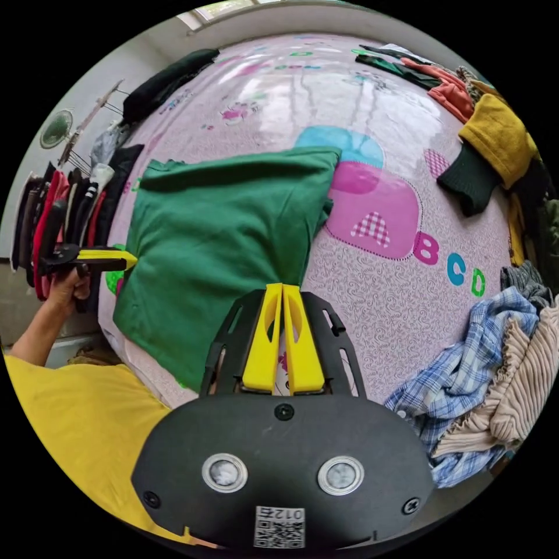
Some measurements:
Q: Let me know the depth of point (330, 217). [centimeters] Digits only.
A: 20.9
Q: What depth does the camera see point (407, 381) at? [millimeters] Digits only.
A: 174
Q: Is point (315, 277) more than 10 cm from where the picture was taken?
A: Yep
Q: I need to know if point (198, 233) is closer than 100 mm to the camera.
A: Nope
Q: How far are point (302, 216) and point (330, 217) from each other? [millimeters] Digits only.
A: 49
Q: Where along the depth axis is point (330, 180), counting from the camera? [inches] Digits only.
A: 7.3
